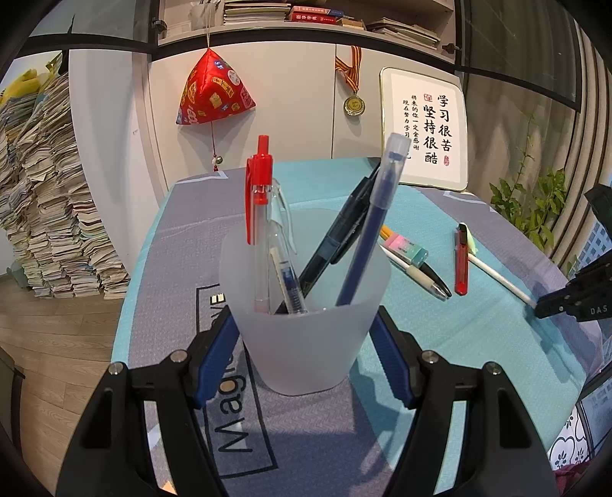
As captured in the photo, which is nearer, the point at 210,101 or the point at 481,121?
the point at 210,101

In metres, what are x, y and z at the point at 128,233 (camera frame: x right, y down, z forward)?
(-0.571, -0.051, 0.585)

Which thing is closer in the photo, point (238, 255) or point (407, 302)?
point (238, 255)

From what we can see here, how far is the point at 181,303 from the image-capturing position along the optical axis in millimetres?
184

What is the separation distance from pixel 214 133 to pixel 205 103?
0.570ft

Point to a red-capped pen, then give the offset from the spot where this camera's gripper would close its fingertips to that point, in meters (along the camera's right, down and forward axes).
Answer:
[259,214], offset (-0.022, -0.051, -0.026)

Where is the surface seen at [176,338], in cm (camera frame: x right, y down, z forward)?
(-10.5, 7.1, 15.7)

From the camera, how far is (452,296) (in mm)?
196

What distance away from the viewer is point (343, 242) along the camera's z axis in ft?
0.350

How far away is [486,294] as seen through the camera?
7.66 inches

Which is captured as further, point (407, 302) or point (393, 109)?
point (393, 109)

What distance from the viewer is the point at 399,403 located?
123 mm

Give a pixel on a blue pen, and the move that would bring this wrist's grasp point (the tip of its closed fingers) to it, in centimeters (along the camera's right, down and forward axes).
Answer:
(373, 233), offset (2.6, -4.1, -4.1)

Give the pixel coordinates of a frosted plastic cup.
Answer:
(303, 343)

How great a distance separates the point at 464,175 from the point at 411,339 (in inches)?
17.47

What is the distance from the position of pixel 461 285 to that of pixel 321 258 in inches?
6.93

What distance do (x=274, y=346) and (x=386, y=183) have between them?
3.01 inches

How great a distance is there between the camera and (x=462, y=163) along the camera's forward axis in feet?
1.228

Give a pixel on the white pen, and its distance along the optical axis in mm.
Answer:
(497, 277), 207 mm

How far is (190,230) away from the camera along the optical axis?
10.61 inches

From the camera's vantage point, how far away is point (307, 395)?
13.1 cm
